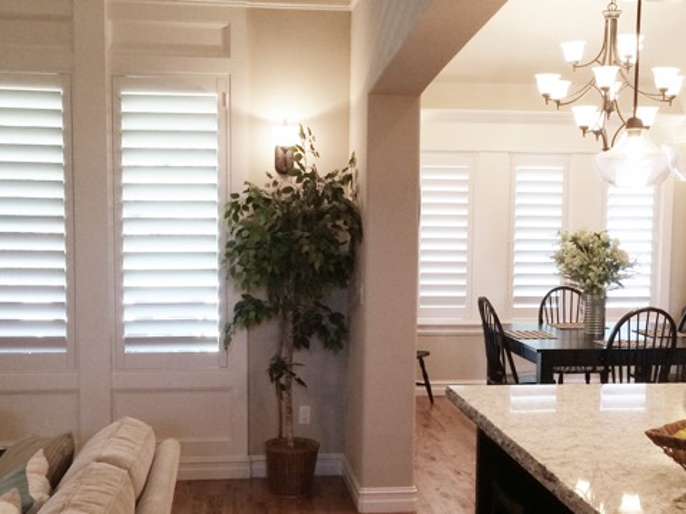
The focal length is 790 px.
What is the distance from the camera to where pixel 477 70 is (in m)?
6.13

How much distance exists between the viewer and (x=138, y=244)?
14.1 ft

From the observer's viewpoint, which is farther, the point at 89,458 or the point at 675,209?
the point at 675,209

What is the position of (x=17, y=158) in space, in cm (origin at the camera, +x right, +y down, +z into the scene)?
(-173, -52, 415)

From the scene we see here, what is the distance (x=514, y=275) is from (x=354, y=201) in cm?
286

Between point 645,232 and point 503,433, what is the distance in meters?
5.08

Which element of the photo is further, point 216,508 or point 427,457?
point 427,457

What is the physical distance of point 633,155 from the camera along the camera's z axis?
249cm

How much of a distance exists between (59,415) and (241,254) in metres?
1.36

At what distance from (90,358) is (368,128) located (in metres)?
1.96

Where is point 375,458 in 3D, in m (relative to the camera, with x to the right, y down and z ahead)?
(0.17, 1.03, 4.04)

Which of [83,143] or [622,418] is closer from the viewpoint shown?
[622,418]

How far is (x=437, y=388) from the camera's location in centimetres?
673

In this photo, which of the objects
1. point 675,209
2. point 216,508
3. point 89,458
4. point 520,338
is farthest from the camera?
point 675,209

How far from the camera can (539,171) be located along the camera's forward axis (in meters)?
6.75

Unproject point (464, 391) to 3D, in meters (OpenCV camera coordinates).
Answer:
(0.43, 0.48, 2.81)

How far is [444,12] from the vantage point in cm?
243

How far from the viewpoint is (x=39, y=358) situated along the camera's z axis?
14.0ft

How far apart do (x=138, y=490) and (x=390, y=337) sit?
1.95 meters

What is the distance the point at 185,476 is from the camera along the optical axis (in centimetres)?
445

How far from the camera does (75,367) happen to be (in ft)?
14.1

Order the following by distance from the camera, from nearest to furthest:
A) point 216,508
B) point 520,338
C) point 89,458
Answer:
1. point 89,458
2. point 216,508
3. point 520,338

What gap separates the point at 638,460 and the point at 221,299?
2747 mm
